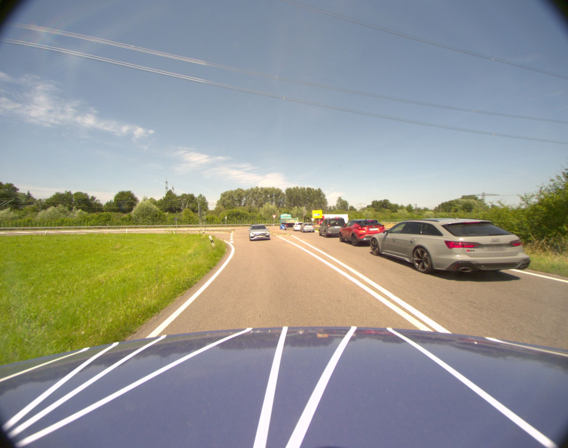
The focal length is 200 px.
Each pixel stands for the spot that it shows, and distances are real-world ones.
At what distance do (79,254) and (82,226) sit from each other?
166 ft

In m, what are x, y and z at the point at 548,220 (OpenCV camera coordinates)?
(15.50, -0.19, 11.77)

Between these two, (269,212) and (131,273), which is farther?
(269,212)

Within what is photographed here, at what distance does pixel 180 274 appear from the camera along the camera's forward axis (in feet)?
21.9

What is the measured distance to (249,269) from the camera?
745 centimetres

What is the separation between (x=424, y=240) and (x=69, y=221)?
240ft

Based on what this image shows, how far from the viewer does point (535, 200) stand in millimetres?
11748

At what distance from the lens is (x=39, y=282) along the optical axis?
807 cm

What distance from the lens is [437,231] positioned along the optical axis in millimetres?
5243

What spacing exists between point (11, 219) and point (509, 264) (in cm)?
8494

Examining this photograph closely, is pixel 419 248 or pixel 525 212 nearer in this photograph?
pixel 419 248

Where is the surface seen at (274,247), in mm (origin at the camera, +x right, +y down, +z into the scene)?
(-659, 1586, 13721)

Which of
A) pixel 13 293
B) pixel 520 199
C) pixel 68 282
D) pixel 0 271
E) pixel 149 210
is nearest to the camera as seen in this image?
pixel 13 293

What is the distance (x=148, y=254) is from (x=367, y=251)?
15.1 meters

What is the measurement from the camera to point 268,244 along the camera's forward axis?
15457 millimetres

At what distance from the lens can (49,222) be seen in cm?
4974

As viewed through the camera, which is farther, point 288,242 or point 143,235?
point 143,235

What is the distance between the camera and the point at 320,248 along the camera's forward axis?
12.1 meters

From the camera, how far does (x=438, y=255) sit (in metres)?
4.85

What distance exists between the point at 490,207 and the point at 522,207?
1.54m

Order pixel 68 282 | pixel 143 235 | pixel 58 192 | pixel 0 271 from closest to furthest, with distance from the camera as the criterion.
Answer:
pixel 68 282 → pixel 0 271 → pixel 143 235 → pixel 58 192

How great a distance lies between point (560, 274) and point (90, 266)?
1799 cm

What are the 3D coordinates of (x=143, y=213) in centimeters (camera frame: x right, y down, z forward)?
(-3766, -276, 5476)
